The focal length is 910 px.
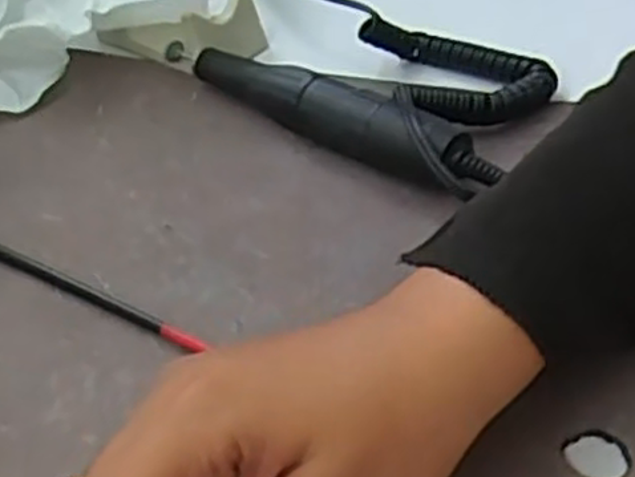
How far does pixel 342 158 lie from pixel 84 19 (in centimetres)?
13.6

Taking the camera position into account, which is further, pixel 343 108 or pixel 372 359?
pixel 343 108

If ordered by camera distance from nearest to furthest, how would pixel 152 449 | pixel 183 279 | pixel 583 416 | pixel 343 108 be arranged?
1. pixel 152 449
2. pixel 583 416
3. pixel 183 279
4. pixel 343 108

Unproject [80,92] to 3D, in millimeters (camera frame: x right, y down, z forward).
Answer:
(-117, -72, 439)

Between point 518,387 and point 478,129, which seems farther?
point 478,129

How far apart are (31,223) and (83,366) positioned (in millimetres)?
84

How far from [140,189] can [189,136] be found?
0.145ft

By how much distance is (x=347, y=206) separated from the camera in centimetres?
36.7

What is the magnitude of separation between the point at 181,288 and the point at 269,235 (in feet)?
0.137

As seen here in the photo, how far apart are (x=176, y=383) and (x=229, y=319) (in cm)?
10.0

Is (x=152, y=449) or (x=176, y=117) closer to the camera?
(x=152, y=449)

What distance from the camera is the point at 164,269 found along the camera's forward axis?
0.343 metres

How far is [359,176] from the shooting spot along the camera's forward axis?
1.253 feet

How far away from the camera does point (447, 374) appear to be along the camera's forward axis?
234 mm

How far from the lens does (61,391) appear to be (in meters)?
0.301

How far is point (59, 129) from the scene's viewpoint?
41.5cm

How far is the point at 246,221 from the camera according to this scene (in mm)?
363

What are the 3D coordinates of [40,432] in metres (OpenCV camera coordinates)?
(-0.088, 0.061, 0.290)

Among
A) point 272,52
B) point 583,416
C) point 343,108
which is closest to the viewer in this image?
point 583,416

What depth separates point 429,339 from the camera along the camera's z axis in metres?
0.237

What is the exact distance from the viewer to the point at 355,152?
15.17 inches

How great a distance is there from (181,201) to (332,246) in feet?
0.229

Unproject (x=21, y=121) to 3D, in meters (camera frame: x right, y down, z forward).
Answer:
(-0.140, -0.055, 0.422)
